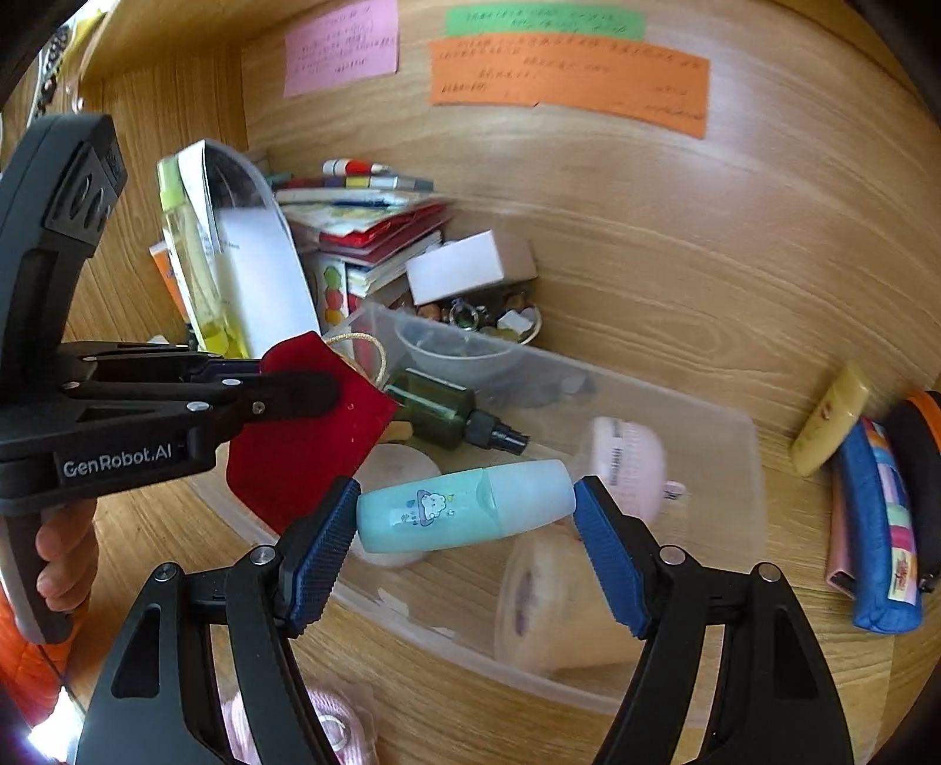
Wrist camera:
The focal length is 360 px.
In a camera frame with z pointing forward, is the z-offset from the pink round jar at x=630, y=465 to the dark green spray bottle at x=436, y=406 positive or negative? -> positive
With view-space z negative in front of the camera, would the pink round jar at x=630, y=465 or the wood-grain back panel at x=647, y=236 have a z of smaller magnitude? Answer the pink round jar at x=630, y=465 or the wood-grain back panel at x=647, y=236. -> the pink round jar
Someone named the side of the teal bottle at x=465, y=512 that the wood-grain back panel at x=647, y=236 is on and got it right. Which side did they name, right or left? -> right
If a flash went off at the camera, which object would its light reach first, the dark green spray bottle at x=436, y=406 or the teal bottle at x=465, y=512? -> the teal bottle
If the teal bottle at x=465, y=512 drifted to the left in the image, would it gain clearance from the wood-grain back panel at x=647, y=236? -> yes
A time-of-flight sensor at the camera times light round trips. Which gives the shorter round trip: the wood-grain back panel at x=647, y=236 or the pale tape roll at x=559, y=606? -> the pale tape roll
